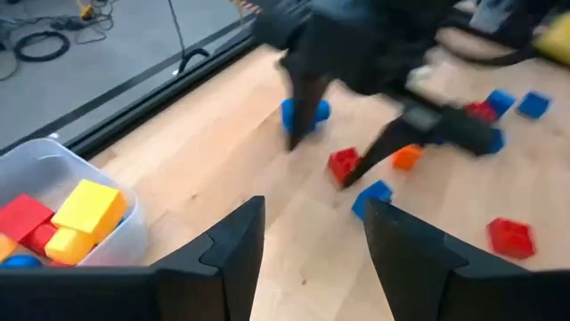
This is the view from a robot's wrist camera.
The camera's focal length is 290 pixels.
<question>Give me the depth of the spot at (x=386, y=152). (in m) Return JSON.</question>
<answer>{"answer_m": 0.202}</answer>
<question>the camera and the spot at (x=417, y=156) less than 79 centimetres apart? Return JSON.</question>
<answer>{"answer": true}</answer>
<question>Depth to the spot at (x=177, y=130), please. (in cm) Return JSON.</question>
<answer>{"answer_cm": 35.5}</answer>
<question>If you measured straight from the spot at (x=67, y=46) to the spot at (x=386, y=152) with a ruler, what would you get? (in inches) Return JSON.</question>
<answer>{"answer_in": 89.3}</answer>
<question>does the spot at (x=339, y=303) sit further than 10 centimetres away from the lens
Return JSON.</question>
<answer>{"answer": true}</answer>
